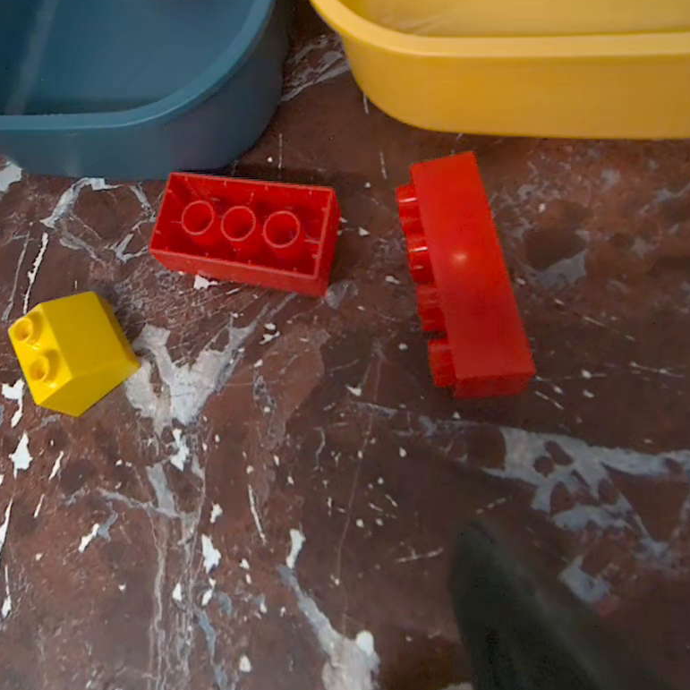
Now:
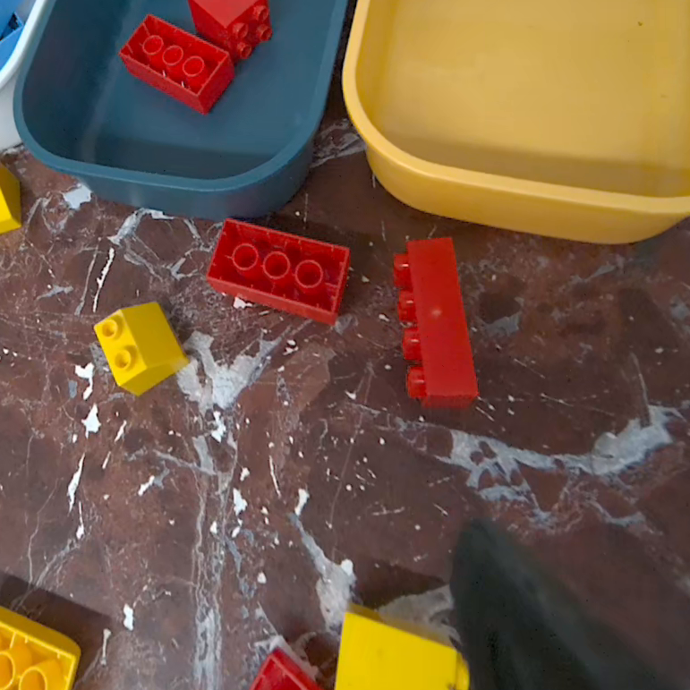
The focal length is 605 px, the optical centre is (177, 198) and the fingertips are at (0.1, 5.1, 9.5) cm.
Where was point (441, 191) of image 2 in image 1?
[448, 82]
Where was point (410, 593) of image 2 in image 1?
[462, 681]
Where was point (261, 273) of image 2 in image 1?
[220, 236]
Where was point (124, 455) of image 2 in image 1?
[61, 497]
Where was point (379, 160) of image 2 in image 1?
[360, 56]
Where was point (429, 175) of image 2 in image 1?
[424, 55]
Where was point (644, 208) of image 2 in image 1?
out of view
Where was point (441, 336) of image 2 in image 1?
[470, 290]
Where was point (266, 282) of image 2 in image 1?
[226, 248]
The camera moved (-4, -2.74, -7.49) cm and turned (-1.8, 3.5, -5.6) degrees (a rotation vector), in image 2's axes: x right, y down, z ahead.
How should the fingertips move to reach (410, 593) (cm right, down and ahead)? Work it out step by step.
In image 1: (462, 681)
Lens distortion: small, but non-square pixels can throw off triangulation
Depth ≈ 24.6 cm
Right of the camera ≈ 9.5 cm
Down from the camera ≈ 15.0 cm
From the fingertips = (right, down, depth) − fingertips = (9.5, 15.0, 24.6) − (0.1, 5.1, 9.5) = (9.4, 9.9, 15.1) cm
Between the fingers? no
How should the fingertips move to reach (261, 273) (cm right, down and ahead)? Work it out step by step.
In image 1: (220, 236)
Lens distortion: small
Corrected for the turn = (220, 236) rotated by (1.8, -3.5, 5.6) degrees = (180, 219)
Disparity in x = 180 − 261 = -81 px
Pixels from centre = 180 − 177 = 3 px
Depth = (focal length × move right − pixels from centre × move ahead) ÷ disparity = (605 × (-4) − 3 × (-7.49)) ÷ (-81) = (-2420 − (-22.47)) ÷ (-81) = -2397.53 ÷ (-81) = 29.6 cm
Right of the camera ≈ 4.1 cm
Down from the camera ≈ 3.4 cm
From the fingertips = (right, down, depth) − fingertips = (4.1, 3.4, 29.6) − (0.1, 5.1, 9.5) = (4.0, -1.7, 20.1) cm
Between the fingers? no
